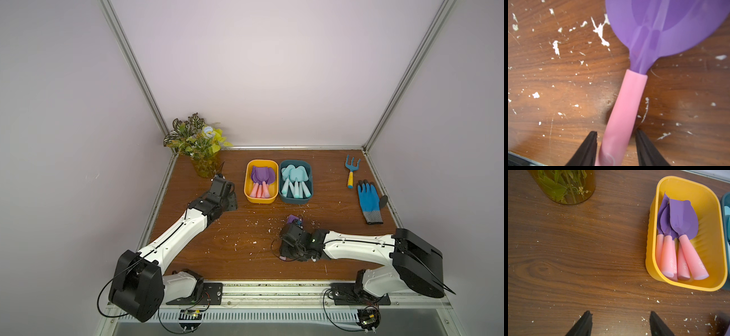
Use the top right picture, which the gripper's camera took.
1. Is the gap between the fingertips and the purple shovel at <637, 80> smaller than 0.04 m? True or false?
false
